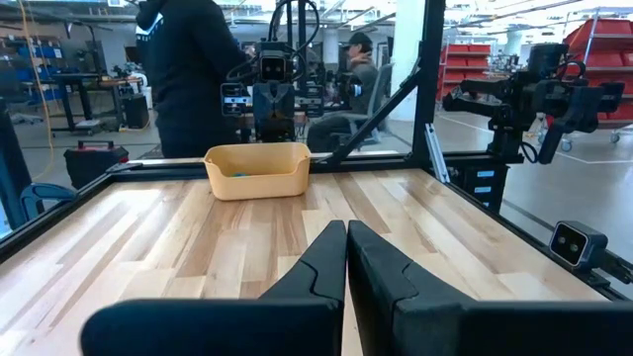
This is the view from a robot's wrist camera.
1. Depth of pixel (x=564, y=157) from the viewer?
382.7 centimeters.
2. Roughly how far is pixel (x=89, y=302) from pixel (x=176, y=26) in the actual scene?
84.2 centimeters.
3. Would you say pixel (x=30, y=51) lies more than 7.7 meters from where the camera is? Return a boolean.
False
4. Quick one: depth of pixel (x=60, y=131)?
414.4 centimeters.
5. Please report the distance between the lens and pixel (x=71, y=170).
286.7 centimeters.
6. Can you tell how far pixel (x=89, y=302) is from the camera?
34.9 centimeters.
